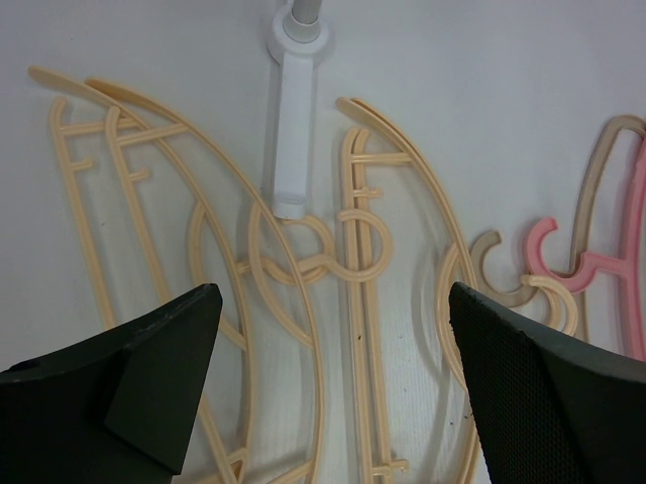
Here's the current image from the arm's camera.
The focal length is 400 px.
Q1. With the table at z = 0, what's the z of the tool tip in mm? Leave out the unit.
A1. 200

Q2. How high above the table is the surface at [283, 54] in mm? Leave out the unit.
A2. 19

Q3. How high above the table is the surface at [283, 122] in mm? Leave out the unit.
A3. 18

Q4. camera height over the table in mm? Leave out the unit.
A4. 348

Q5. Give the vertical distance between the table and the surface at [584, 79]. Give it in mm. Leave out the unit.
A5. 0

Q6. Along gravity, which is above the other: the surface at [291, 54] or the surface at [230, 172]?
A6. surface at [291, 54]

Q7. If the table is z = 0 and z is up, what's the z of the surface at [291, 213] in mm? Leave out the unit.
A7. 19

